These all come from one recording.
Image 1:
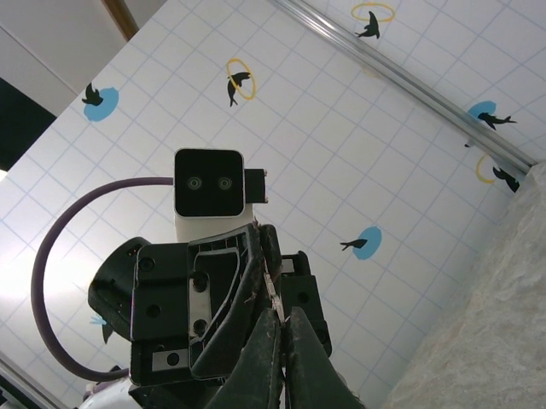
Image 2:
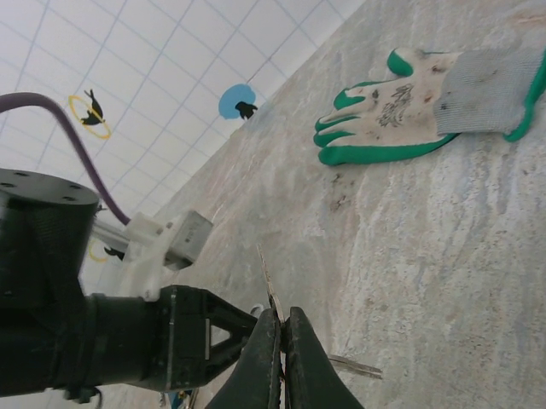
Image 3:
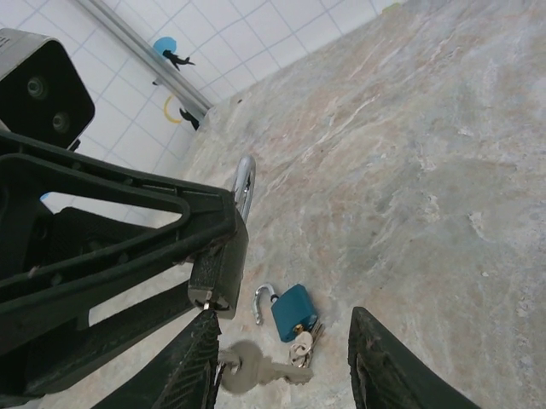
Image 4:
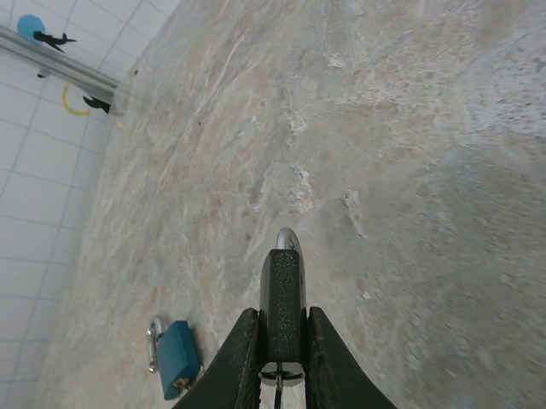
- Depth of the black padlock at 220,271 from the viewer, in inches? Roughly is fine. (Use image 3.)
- roughly 4 in
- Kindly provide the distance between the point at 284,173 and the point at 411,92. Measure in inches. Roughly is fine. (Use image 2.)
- roughly 7 in
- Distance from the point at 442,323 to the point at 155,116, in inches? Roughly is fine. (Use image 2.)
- roughly 26 in
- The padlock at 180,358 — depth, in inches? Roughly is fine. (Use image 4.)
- roughly 8 in
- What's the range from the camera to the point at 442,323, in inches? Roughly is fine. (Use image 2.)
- roughly 8 in
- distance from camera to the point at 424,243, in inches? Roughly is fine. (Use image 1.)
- roughly 30 in
